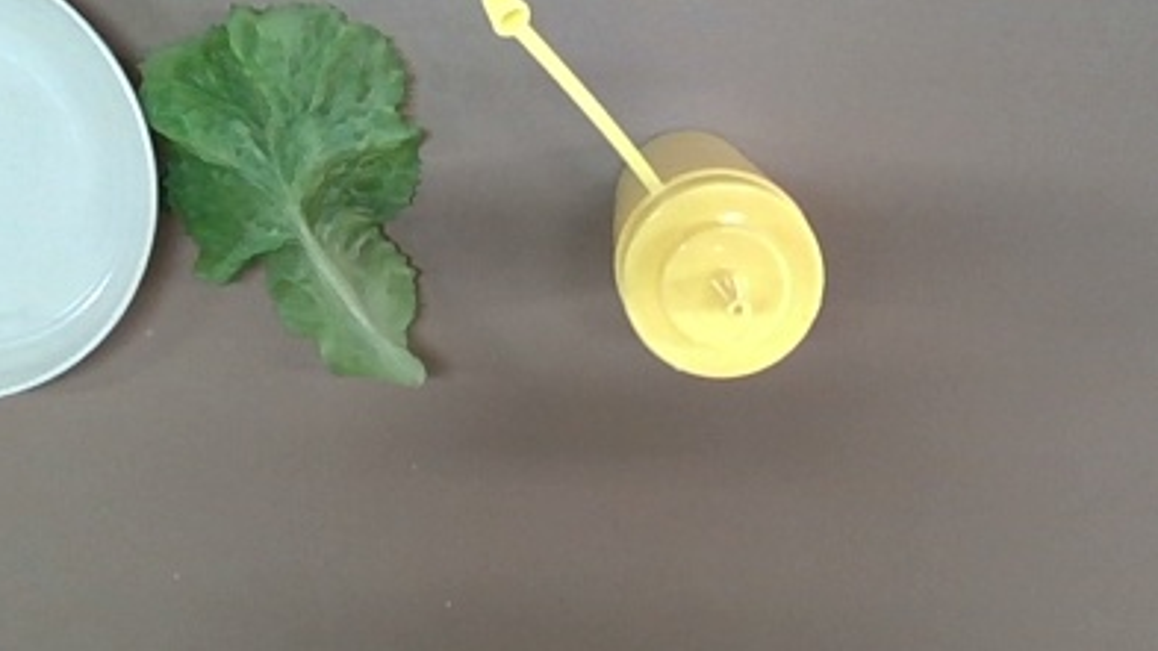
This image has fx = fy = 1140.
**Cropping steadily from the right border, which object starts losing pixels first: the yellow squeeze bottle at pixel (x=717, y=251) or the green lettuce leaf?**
The yellow squeeze bottle.

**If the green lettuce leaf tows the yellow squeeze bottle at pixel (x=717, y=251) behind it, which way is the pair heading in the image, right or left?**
Left.

